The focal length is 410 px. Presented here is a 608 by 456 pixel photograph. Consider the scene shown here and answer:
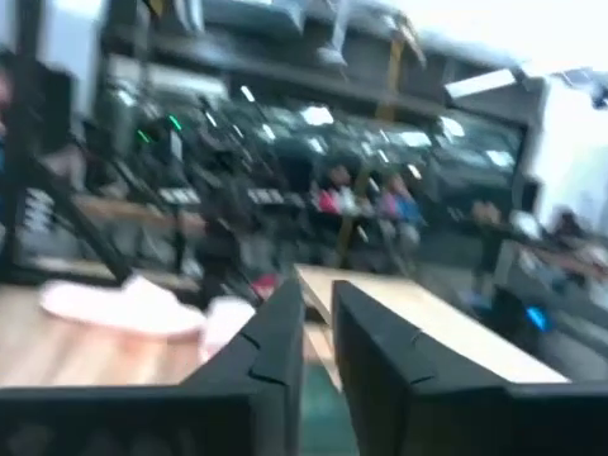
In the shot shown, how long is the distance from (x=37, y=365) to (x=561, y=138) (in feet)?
17.626

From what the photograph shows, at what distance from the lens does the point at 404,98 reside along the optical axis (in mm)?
4511

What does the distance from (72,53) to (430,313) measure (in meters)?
3.733

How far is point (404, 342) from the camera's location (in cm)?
7.2

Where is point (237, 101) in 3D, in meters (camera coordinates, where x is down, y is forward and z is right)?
(-1.230, 3.990, -0.651)

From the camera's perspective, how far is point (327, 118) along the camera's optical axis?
170.30 inches

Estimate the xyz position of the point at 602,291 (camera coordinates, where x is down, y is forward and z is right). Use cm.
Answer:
(47.8, 313.7, 222.5)

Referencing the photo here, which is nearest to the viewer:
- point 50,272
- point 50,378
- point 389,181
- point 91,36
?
point 50,378

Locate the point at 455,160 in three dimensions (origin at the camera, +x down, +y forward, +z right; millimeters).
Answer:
(-777, 4771, 1729)

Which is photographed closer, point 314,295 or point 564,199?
point 314,295

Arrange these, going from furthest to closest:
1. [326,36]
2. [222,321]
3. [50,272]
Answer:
[326,36] → [50,272] → [222,321]

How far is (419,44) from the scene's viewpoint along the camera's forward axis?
4.473m

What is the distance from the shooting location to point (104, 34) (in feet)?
11.189

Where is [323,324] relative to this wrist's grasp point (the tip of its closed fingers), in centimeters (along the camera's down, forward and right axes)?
(17.2, 70.0, 3.1)

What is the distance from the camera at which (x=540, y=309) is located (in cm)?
332.0

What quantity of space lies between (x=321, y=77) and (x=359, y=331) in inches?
172.60

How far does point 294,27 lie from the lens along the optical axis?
3872 millimetres

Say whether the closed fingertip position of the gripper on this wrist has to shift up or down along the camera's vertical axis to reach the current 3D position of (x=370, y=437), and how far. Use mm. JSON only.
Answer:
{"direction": "down", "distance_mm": 22}

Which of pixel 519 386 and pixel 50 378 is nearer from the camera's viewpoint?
pixel 519 386

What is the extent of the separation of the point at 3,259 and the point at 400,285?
65.7 centimetres

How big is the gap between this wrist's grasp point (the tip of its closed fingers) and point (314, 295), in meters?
0.382

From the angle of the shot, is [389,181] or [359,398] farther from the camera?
[389,181]

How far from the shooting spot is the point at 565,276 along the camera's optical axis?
133.28 inches

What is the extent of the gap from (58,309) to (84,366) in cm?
16.4

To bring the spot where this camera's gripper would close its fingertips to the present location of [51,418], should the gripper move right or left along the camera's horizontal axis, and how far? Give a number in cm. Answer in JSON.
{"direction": "left", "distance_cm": 2.8}

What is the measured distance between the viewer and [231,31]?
3.822m

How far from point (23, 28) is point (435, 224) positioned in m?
4.655
